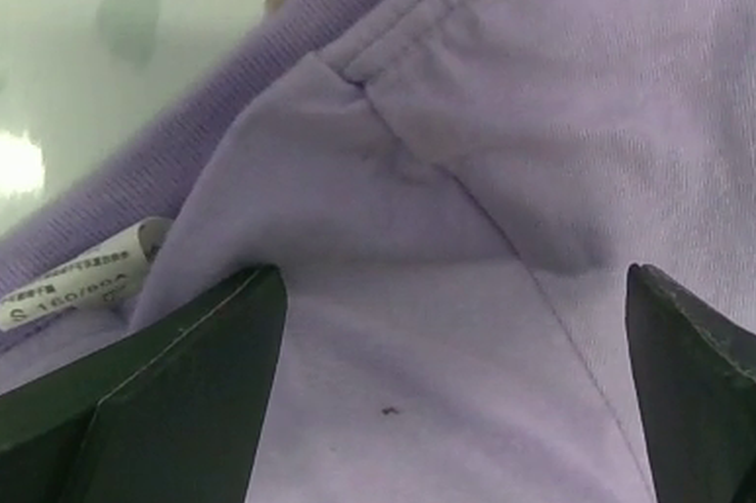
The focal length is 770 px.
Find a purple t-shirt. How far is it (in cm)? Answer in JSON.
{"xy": [533, 85], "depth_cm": 14.4}
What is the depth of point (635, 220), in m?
0.162
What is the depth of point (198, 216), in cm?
13.3
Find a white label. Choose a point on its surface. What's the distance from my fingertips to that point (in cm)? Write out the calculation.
Where the fingertips would meet: at (450, 277), depth ≈ 14.8 cm
White label: at (102, 276), depth ≈ 13.5 cm
Forward = object depth − fingertip depth = 13.5 − 14.8 = -1.3 cm
Right of the fingertips ≈ -6.1 cm
Down from the fingertips ≈ -0.2 cm
Total distance = √(forward² + right² + down²) = √((-1.3)² + (-6.1)² + (-0.2)²) = 6.2 cm
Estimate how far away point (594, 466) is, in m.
0.187
